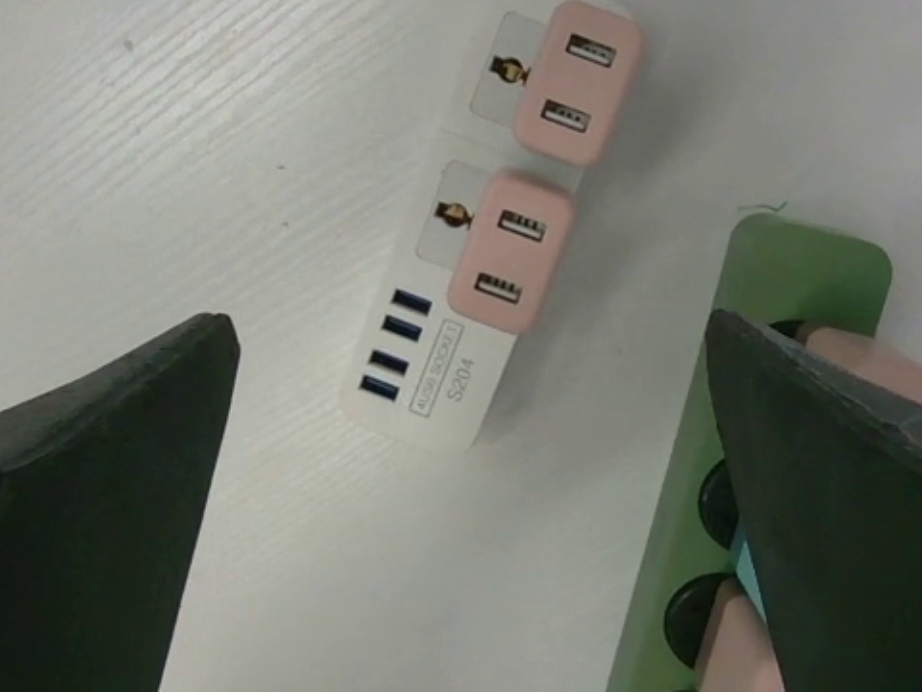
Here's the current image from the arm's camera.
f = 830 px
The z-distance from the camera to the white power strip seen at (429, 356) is 27 cm.
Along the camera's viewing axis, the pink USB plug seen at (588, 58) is 22 cm out.
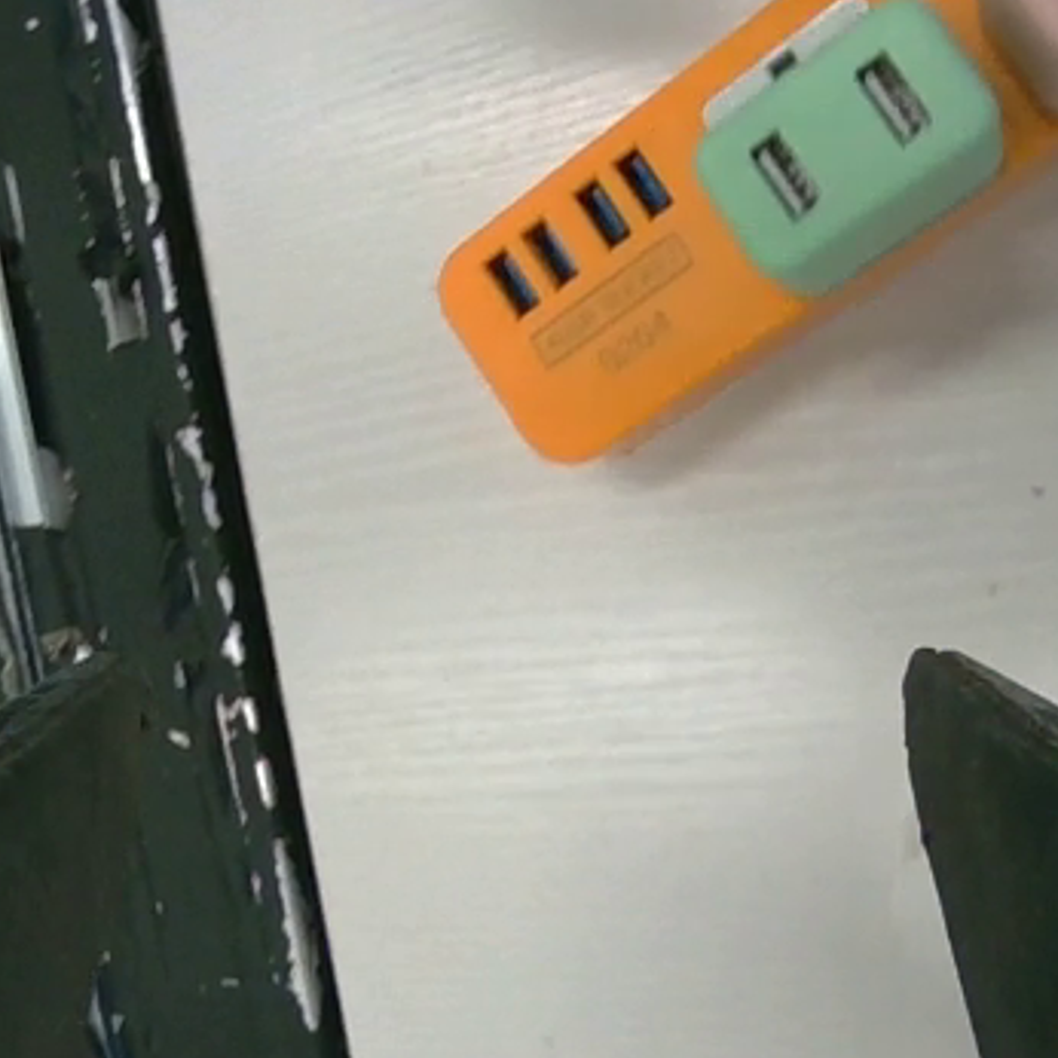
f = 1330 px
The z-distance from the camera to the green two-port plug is 19 cm.
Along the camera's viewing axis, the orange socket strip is 25 cm out.
